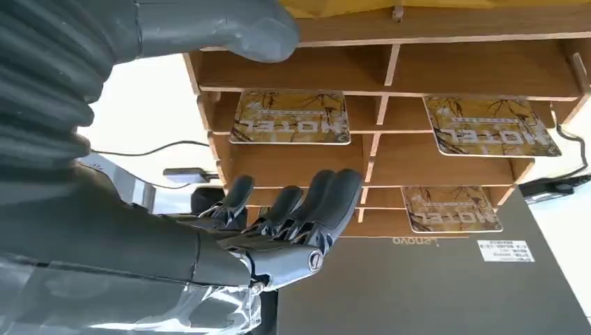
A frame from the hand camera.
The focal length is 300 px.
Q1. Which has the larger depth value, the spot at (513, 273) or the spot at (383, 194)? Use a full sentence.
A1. Of the spot at (513, 273) and the spot at (383, 194), the more distant from the viewpoint is the spot at (513, 273).

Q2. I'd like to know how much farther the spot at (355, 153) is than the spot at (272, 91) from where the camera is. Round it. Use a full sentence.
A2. The spot at (355, 153) sits deeper in the scene than the spot at (272, 91), by 7cm.

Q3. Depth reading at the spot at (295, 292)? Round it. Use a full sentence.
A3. The range from the camera to the spot at (295, 292) is 36cm.

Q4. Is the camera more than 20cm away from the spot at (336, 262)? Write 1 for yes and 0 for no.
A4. 1

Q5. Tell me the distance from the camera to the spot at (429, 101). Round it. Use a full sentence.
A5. The camera sees the spot at (429, 101) at a depth of 16cm.

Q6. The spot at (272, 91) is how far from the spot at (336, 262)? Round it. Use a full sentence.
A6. In the real scene, the spot at (336, 262) and the spot at (272, 91) are separated by 28cm, point to point.

